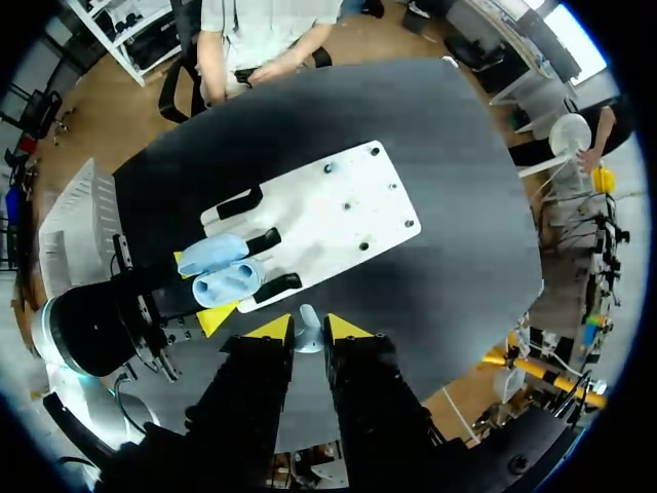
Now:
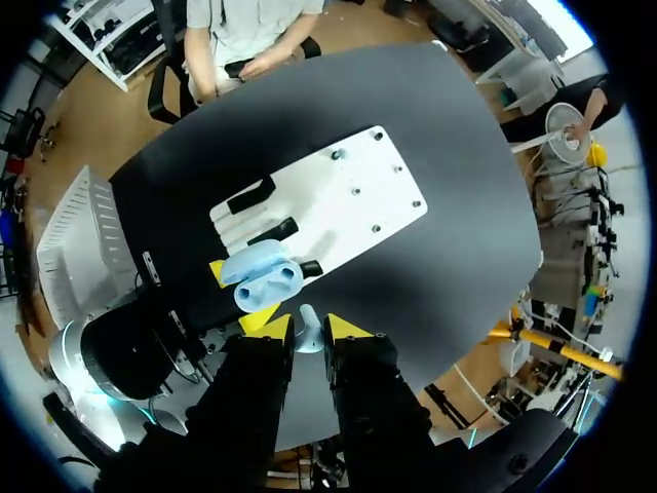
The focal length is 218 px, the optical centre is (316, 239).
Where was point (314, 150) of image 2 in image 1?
[307, 162]
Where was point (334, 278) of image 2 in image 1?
[316, 293]
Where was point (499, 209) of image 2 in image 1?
[499, 233]
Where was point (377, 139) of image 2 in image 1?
[373, 154]
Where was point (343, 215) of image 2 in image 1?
[330, 230]
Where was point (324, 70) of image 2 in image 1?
[331, 81]
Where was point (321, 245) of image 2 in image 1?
[306, 259]
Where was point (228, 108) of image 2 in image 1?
[229, 114]
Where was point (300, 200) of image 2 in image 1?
[287, 212]
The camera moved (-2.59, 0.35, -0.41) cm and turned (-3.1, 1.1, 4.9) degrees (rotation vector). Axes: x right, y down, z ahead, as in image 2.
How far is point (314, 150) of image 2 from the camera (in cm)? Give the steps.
In image 1: (307, 162)
Lens distortion: small
With the camera's turn undone = (307, 162) rotated by (3.1, -1.1, -4.9) degrees = (295, 150)
Shift in x = 295 − 314 = -19 px
Pixels from centre = 295 − 316 = -21 px
Depth = (focal length × move right − pixels from centre × move ahead) ÷ shift = (218 × (-2.59) − (-21) × (-0.41)) ÷ (-19) = (-564.62 − 8.61) ÷ (-19) = -573.23 ÷ (-19) = 30.2 cm
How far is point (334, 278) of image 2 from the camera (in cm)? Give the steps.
In image 1: (316, 293)
Lens distortion: small
With the camera's turn undone = (316, 293) rotated by (3.1, -1.1, -4.9) degrees = (316, 281)
Shift in x = 316 − 334 = -18 px
Pixels from centre = 316 − 316 = 0 px
Depth = (focal length × move right − pixels from centre × move ahead) ÷ shift = (218 × (-2.59) − 0 × (-0.41)) ÷ (-18) = (-564.62 − 0) ÷ (-18) = -564.62 ÷ (-18) = 31.4 cm
